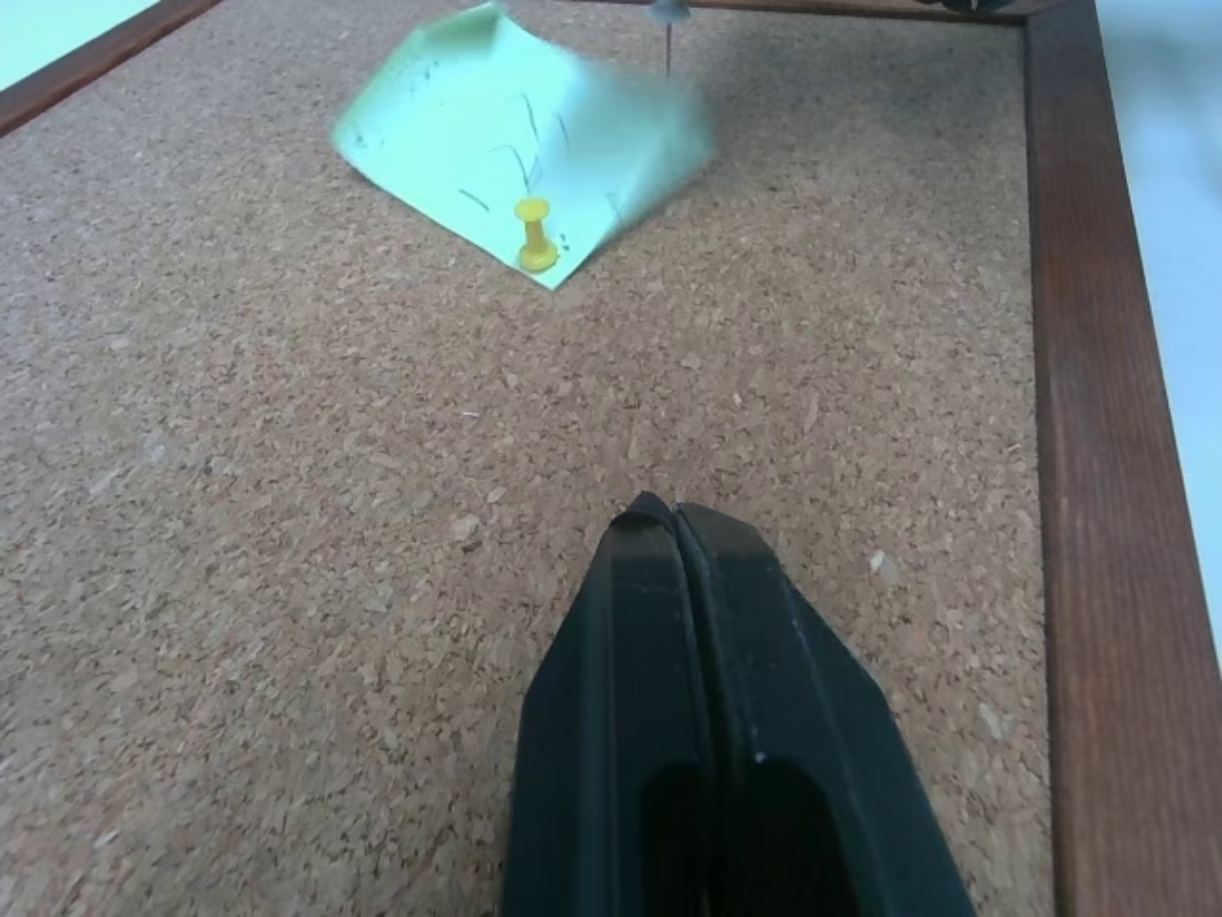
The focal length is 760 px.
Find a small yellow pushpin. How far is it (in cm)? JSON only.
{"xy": [537, 256], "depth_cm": 14.5}
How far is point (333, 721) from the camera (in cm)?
9.2
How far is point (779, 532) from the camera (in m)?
0.105
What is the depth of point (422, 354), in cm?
13.3
